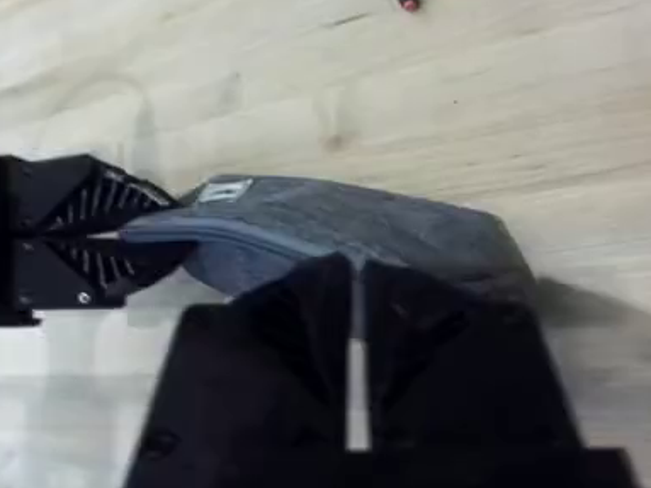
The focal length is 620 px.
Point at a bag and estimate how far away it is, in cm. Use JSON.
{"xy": [345, 226], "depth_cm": 29.1}
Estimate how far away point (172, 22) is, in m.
0.502
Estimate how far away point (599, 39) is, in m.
0.329
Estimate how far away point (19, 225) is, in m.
0.353
